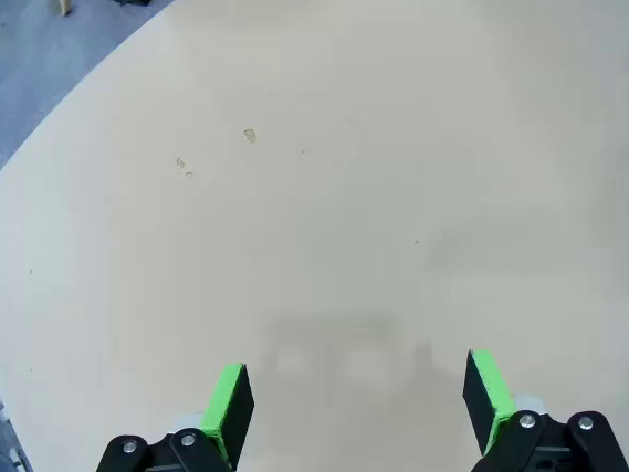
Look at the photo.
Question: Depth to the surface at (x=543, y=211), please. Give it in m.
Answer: ~0.226m

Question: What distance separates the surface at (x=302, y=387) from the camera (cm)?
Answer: ~24.3cm

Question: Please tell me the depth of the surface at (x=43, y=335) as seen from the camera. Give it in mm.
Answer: ~297mm

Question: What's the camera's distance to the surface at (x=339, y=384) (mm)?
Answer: ~238mm

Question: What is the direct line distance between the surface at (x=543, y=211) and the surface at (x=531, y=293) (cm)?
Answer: ~5.3cm

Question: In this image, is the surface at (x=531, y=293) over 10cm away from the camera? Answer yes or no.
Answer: yes

